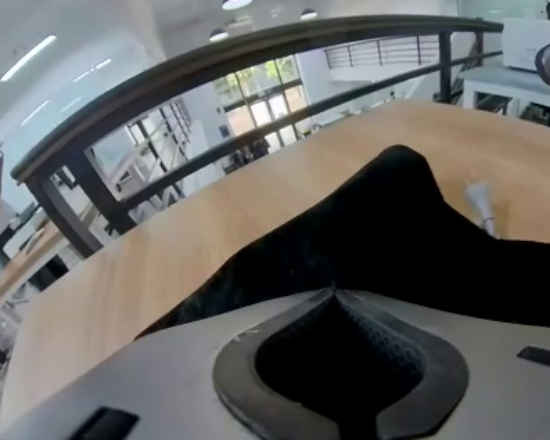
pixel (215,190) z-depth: 40.7 centimeters
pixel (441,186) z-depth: 20.4 centimeters
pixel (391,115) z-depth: 39.9 centimeters
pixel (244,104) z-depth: 577.1 centimeters
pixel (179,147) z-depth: 268.2 centimeters
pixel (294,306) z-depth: 9.3 centimeters
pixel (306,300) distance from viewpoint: 9.7 centimeters
